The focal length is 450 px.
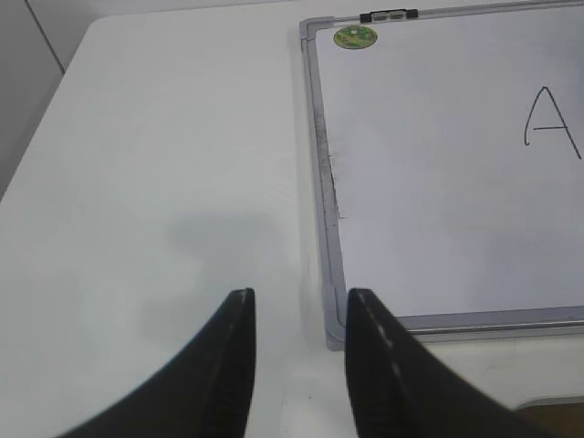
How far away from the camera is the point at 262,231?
1.327ft

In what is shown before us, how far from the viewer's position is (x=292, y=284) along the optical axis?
14.49 inches

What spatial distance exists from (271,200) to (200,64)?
0.836ft

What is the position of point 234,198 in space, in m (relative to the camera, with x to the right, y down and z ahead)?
(-0.055, -0.006, 0.432)

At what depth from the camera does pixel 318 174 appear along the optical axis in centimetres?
44.1

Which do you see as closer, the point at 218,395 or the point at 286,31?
the point at 218,395

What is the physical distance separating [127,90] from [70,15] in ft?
0.748

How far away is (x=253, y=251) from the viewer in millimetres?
392

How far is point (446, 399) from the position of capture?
0.232ft

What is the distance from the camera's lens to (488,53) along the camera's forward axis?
0.541 metres

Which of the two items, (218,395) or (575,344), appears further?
(575,344)

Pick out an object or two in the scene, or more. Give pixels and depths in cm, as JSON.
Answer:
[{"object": "white table", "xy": [165, 155], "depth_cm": 47.9}]

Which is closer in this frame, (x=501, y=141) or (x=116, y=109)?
(x=501, y=141)

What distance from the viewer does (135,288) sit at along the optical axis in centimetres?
37.8

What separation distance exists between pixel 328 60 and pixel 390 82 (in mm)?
86

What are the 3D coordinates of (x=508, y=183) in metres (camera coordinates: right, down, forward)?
(0.198, -0.019, 0.413)

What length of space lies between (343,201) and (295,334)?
134 mm

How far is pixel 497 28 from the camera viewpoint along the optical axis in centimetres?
57.1
